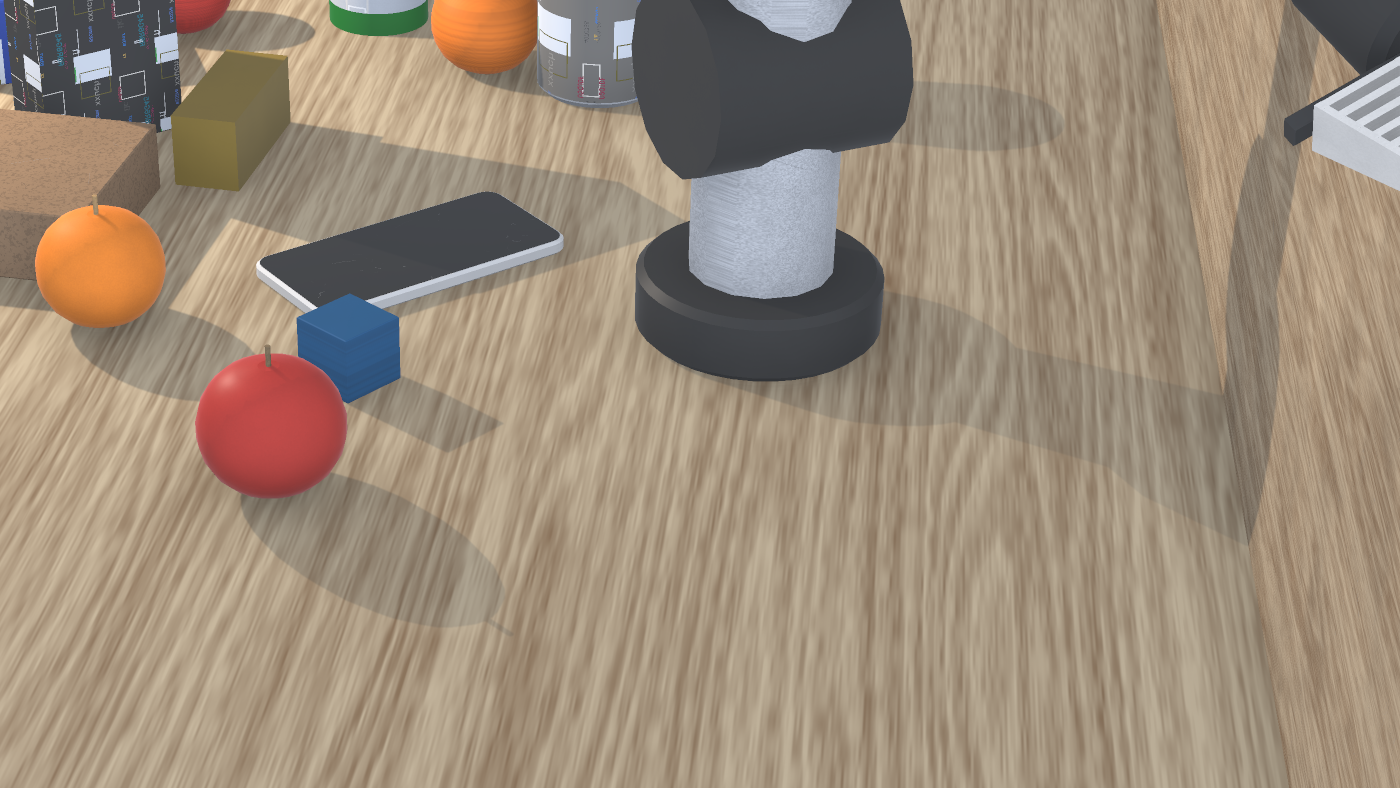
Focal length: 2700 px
The phone at (412, 253) lies at roughly 1.44 meters from the camera.
Between the spot at pixel (66, 238) and the spot at pixel (576, 70), the one more in the foreground is the spot at pixel (66, 238).
From the viewpoint of this photo, the block at (231, 120) is 1.50 meters away.
The distance separating the phone at (412, 253) and the block at (231, 120) is roughly 0.14 meters.
From where the picture was taken, the spot at pixel (372, 358) is about 1.32 meters away.
